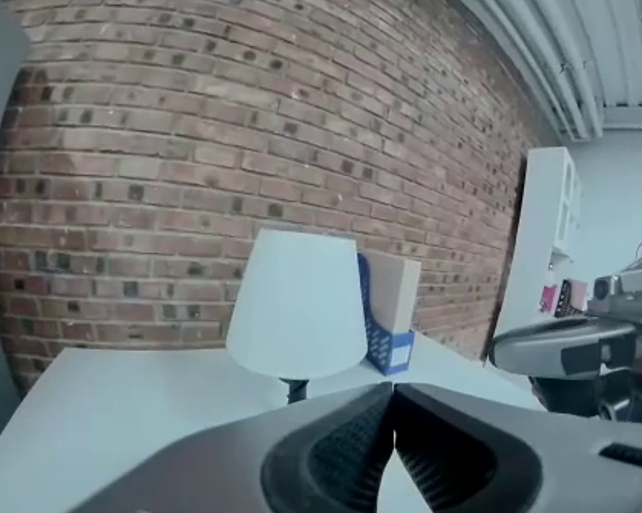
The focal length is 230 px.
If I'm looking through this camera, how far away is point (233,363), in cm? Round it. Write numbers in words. fifty-nine centimetres
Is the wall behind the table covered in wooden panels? No, it's brick
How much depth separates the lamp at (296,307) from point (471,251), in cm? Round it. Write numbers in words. seventy-five centimetres
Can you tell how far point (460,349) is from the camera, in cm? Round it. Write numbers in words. one hundred fifteen centimetres
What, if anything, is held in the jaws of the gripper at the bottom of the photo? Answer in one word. Nothing
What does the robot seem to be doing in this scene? Possibly approaching items on a white table
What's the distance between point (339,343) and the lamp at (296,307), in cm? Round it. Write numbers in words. seven centimetres
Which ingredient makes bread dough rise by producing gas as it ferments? Yeast
